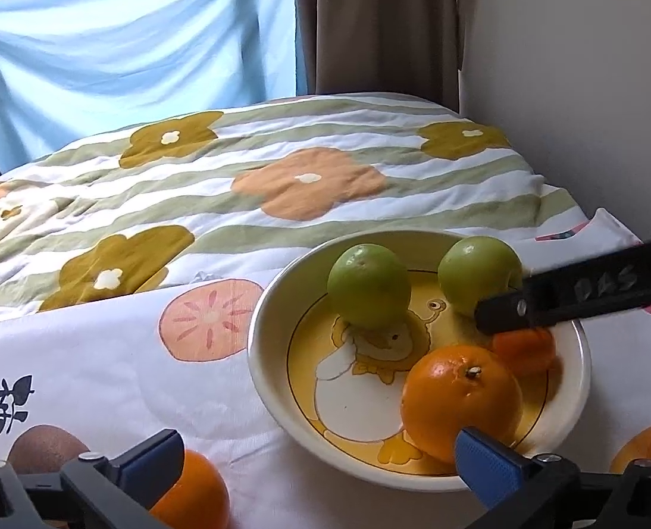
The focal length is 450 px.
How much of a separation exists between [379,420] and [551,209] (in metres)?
0.641

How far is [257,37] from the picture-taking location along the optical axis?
140.3cm

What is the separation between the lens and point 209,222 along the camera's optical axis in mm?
761

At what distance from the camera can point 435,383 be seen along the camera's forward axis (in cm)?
19.8

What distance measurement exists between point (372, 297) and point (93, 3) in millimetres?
1522

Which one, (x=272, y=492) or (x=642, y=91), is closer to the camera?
(x=272, y=492)

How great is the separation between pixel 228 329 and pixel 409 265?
14.0cm

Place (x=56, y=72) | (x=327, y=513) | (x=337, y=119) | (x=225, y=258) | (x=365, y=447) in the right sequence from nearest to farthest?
(x=327, y=513) → (x=365, y=447) → (x=225, y=258) → (x=337, y=119) → (x=56, y=72)

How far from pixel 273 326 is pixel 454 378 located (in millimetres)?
119

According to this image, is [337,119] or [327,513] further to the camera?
[337,119]

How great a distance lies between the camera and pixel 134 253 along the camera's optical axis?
709 millimetres

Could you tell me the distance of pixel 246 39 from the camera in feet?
4.593

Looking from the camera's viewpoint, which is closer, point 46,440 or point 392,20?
point 46,440

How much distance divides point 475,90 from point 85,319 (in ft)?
4.402

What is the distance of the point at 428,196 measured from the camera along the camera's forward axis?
80.0 cm

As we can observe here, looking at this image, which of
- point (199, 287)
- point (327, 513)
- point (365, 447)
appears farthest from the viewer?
point (199, 287)

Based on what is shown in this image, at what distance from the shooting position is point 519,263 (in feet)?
0.896

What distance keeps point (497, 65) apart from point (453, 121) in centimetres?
27.3

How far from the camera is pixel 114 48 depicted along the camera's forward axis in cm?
128.1

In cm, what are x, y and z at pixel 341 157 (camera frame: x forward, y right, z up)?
(93.9, 3.5, 23.1)

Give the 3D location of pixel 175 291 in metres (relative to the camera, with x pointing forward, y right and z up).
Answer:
(0.344, -0.121, -0.019)

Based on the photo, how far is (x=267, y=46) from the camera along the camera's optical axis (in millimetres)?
1433

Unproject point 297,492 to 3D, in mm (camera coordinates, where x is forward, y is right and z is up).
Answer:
(207, -14, -116)
